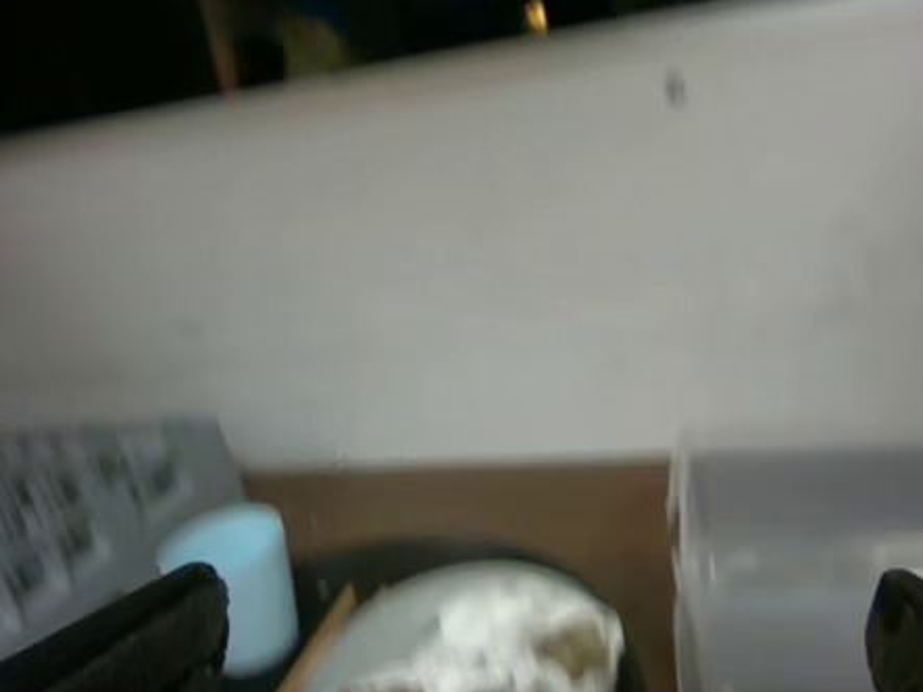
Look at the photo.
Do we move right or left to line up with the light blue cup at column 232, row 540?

left

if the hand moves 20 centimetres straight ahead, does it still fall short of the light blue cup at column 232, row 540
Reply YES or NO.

YES

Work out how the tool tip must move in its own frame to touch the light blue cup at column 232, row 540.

21.8 centimetres to the left, 24.0 centimetres down, 29.6 centimetres forward

